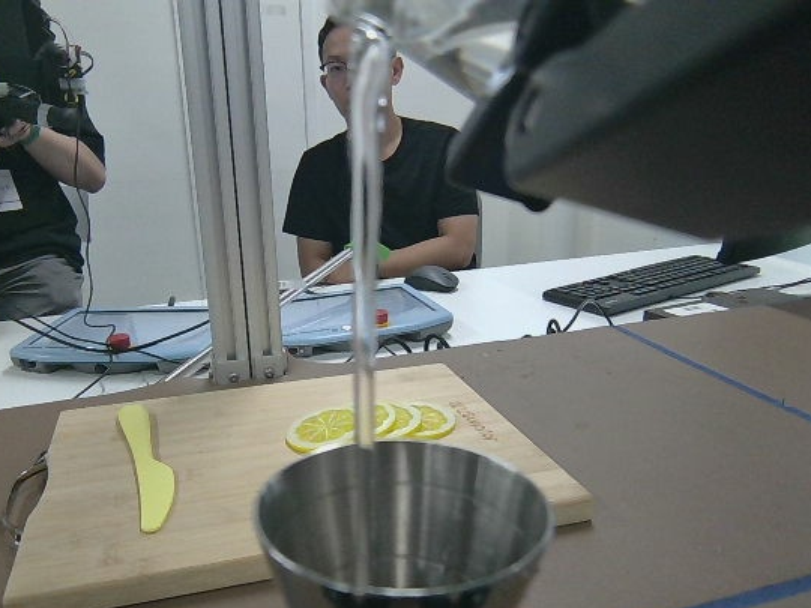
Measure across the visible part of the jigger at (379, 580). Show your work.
Physical size: about 4.1 cm
Opposite edges: (277, 580), (529, 580)
Size in pixels = 529 - 277 = 252 px
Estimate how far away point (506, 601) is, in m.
0.112
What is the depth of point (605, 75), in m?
0.081
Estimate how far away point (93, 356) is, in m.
0.957
